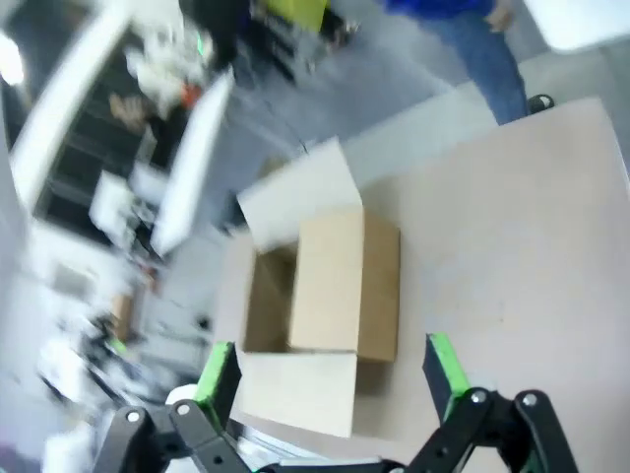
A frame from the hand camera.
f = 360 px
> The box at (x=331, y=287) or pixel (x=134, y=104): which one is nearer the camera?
Checking the box at (x=331, y=287) against pixel (x=134, y=104), the one with less depth is the box at (x=331, y=287).
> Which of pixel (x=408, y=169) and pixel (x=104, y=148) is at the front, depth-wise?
Pixel (x=408, y=169) and pixel (x=104, y=148) differ in depth, and the closer of them is pixel (x=408, y=169).
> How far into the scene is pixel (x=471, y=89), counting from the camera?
From where the picture was taken, pixel (x=471, y=89) is about 1660 millimeters away.
